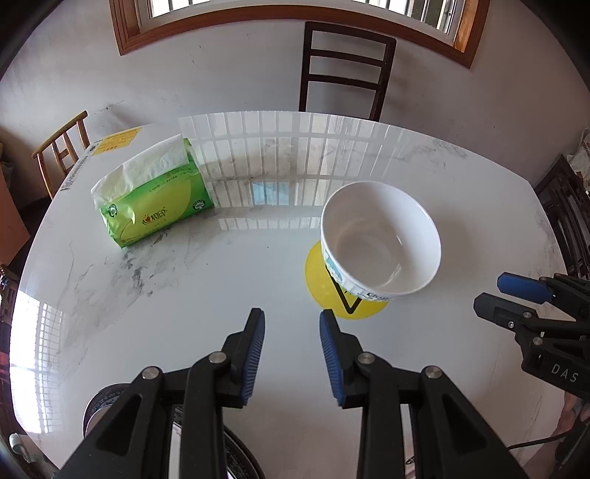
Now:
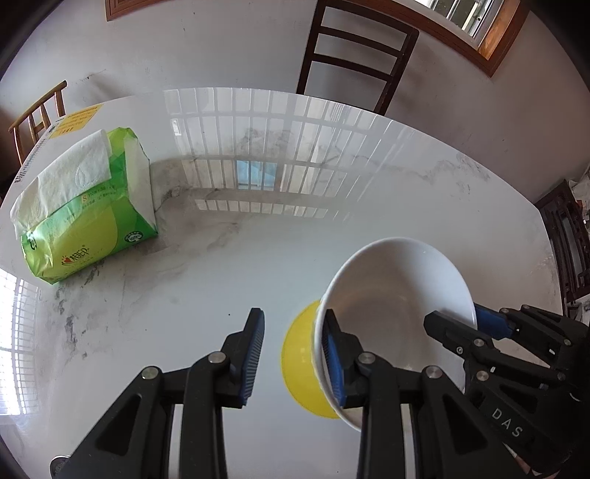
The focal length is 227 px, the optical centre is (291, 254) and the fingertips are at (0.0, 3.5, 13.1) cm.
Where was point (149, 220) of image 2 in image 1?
[209, 194]
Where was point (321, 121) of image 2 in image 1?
[325, 134]
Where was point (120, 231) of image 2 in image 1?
[191, 198]
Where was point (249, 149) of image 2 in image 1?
[262, 167]
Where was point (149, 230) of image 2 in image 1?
[209, 201]
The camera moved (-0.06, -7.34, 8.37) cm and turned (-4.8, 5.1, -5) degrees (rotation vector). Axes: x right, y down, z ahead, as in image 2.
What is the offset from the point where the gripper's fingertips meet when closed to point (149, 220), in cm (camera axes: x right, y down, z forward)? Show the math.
Match in image 1: (209, 194)
Lens distortion: noticeable, but triangulation still works here
With the camera's turn undone = (209, 194) rotated by (4.8, -5.1, 5) degrees = (189, 162)
Disparity in y = 162 − 220 = -58 px
Pixels from centre = 162 − 254 = -92 px
Depth = (focal length × move down − pixels from centre × move ahead) ÷ disparity = (227 × (-7.34) − (-92) × 8.37) ÷ (-58) = (-1666.18 − (-770.04)) ÷ (-58) = -896.14 ÷ (-58) = 15.5 cm
Right of the camera ≈ -11.4 cm
Down from the camera ≈ -2.8 cm
Offset = (right, down, depth) − fingertips = (-11.4, -2.8, 15.5) − (0.0, 3.5, 13.1) = (-11.4, -6.3, 2.4) cm
Would the fingertips close on that exact spot? no
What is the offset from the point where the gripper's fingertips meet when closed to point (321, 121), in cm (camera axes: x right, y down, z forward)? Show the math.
Match in image 1: (325, 134)
Lens distortion: too large to triangulate
Depth ≈ 25.1 cm
Right of the camera ≈ 3.9 cm
Down from the camera ≈ -17.1 cm
Offset = (right, down, depth) − fingertips = (3.9, -17.1, 25.1) − (0.0, 3.5, 13.1) = (3.9, -20.6, 12.0) cm
Would the fingertips close on that exact spot? no
